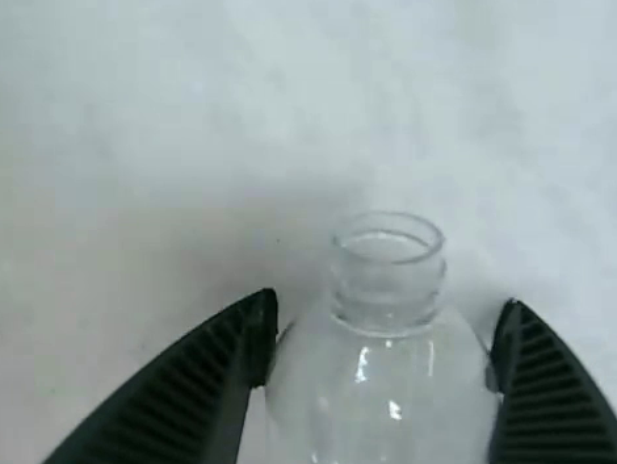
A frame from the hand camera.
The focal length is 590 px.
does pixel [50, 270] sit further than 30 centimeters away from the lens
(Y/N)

N

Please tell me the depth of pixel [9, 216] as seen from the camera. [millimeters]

143 millimeters

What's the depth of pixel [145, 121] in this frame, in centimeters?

13.2 centimeters

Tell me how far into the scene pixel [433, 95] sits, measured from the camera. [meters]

0.127 meters

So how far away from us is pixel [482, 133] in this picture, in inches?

5.1 inches

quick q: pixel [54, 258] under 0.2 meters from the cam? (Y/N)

Y

